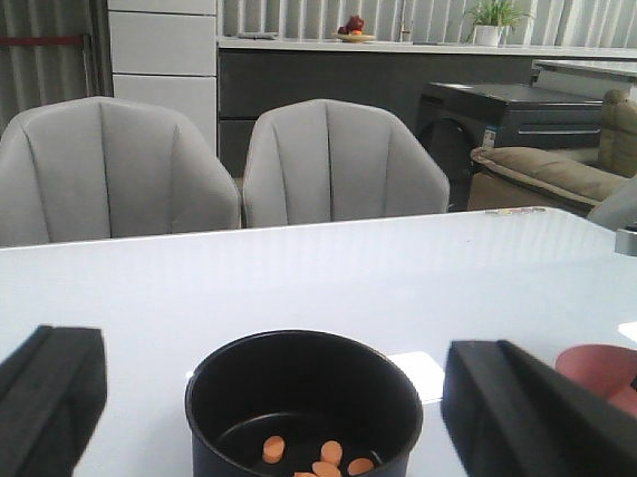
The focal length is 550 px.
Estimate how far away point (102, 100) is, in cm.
114.9
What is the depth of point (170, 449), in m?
0.460
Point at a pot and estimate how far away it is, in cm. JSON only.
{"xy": [308, 387], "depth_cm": 48.5}
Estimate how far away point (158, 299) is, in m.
0.703
